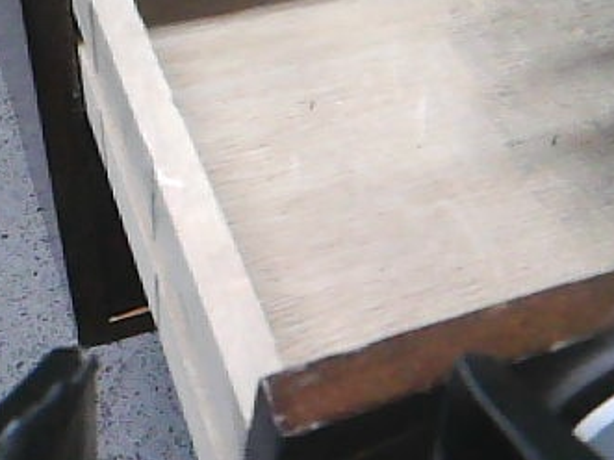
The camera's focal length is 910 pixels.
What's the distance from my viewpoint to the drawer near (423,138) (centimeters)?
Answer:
26.0 cm
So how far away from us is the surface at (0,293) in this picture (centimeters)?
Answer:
35.3 cm
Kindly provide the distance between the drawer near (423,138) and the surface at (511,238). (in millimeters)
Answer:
39 mm
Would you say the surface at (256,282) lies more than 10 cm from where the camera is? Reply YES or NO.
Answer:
YES
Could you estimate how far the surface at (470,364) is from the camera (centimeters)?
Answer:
11.2 cm
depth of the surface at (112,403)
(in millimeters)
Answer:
327 mm
